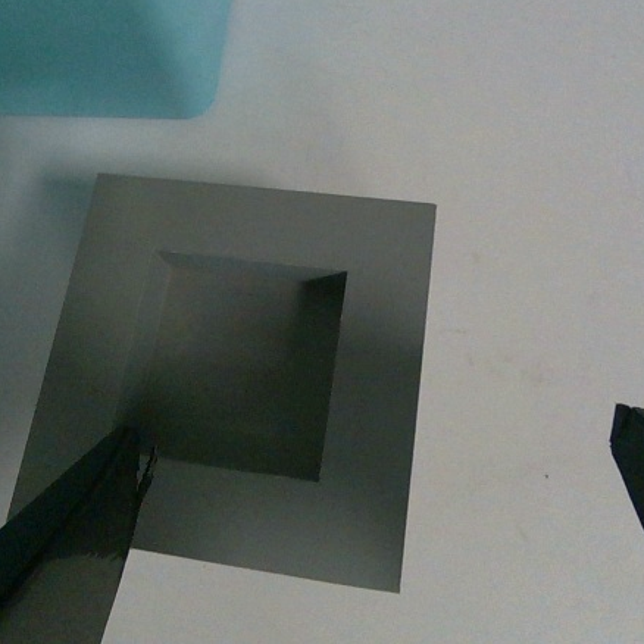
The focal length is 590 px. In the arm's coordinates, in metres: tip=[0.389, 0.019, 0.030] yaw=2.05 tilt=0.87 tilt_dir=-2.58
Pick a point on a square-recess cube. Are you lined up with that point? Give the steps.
Square-recess cube: at (387, 378)
Going straight down, the gripper lands at: (352, 445)
Offset right in the picture ≈ 0.008 m
Offset up in the picture ≈ 0.015 m
Picture right, in the arm's axes = (cos(yaw), sin(yaw)) = (cos(2.05), sin(2.05)) = (-0.461, 0.887)
Picture up, in the arm's axes = (-sin(yaw), cos(yaw)) = (-0.887, -0.461)
Move = offset right × picture right + offset up × picture up = 0.008 × (-0.461, 0.887) + 0.015 × (-0.887, -0.461) = (-0.017, 0.000) m
Target = tip + move = (0.389, 0.019) + (-0.017, 0.000) = (0.372, 0.019) m
Length of the move = √((-0.017)² + 0.000²) = 0.017 m
Lined up (within 0.02 m)? 0.017 < 0.02, so yes
